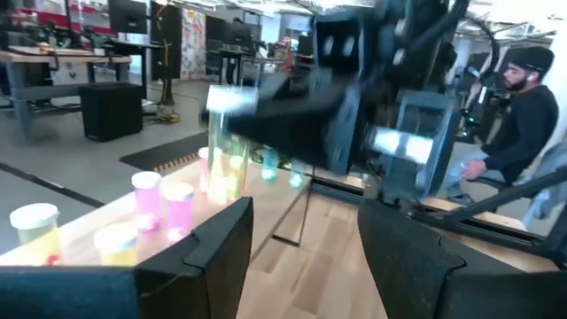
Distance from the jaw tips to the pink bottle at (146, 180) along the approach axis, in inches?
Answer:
approximately 6.8 in
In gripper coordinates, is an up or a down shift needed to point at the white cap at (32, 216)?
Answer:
down
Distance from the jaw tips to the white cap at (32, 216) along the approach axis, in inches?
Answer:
approximately 3.7 in
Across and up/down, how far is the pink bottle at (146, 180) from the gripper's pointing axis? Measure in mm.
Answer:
153 mm left and 63 mm down
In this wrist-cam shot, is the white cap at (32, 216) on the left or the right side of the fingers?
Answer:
left
